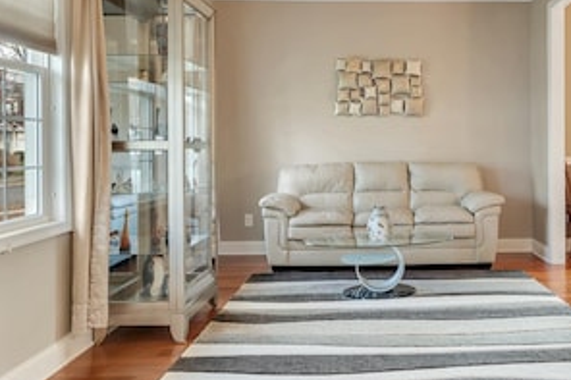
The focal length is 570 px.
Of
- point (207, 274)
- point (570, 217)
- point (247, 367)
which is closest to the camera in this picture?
point (247, 367)

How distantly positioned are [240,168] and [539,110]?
10.2 ft

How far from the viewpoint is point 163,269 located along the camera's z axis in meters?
3.68

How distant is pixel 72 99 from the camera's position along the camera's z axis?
128 inches

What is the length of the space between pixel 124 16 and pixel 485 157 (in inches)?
147

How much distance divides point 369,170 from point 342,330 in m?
2.42

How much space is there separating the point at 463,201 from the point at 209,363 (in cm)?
295

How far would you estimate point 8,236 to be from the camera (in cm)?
282

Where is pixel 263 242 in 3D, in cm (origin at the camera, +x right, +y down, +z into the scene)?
(-18, 51, 597)

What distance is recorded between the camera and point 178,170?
3565mm

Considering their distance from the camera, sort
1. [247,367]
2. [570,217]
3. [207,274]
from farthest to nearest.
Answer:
[570,217] → [207,274] → [247,367]

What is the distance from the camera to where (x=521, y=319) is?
3426 mm

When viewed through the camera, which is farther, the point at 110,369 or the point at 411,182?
the point at 411,182

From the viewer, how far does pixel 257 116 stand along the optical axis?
5.97 metres

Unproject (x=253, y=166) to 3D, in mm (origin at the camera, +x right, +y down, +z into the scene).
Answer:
(-289, -256, 6002)

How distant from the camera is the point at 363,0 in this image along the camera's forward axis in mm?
5690

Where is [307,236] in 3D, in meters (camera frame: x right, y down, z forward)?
(0.22, 0.38, 4.90)

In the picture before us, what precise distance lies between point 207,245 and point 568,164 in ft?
12.8

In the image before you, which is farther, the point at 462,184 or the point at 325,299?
the point at 462,184

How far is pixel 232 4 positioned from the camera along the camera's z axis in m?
5.93

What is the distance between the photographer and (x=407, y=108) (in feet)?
18.6

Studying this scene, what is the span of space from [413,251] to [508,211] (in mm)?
1410

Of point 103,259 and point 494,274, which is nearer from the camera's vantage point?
point 103,259
